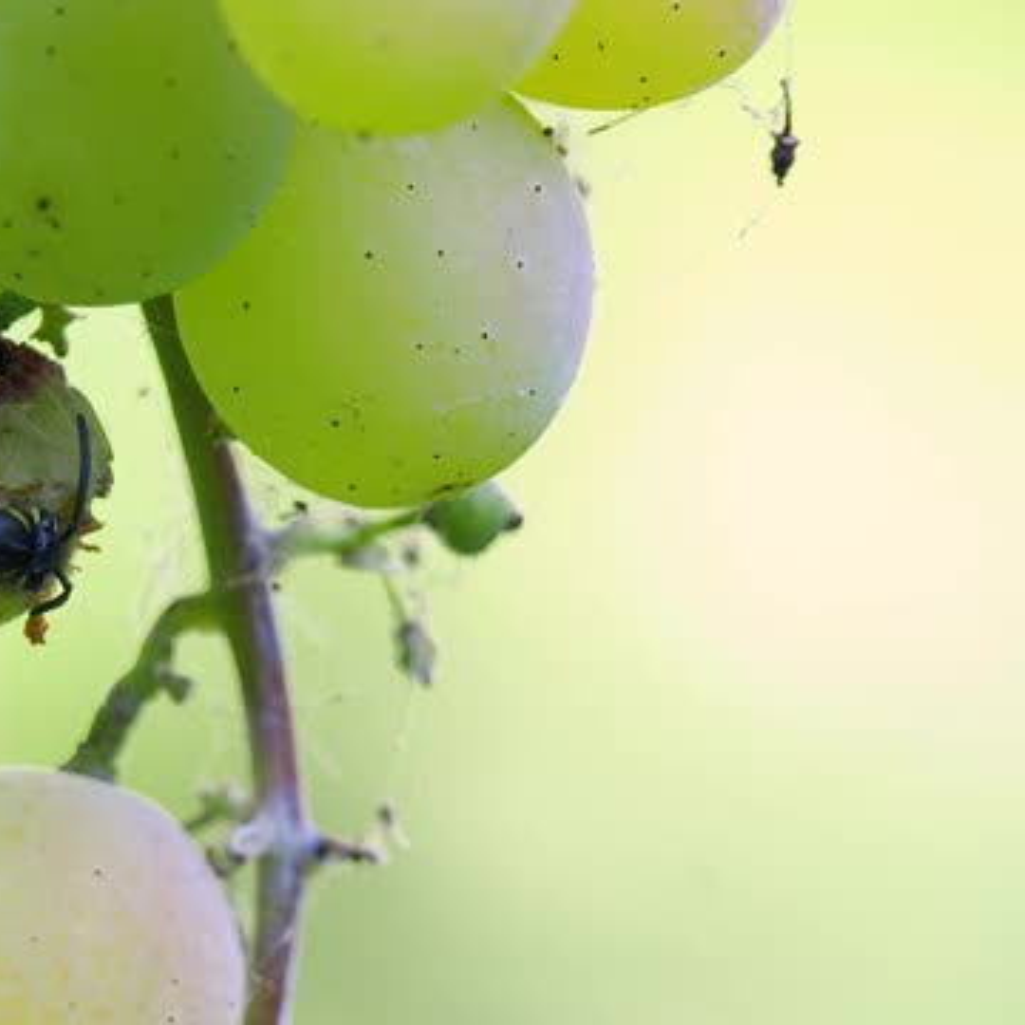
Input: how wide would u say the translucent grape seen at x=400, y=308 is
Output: 1.8 centimeters.
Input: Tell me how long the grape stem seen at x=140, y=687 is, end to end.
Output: 1.0 centimeters.
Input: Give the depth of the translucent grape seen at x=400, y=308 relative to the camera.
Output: 16.9 centimeters.
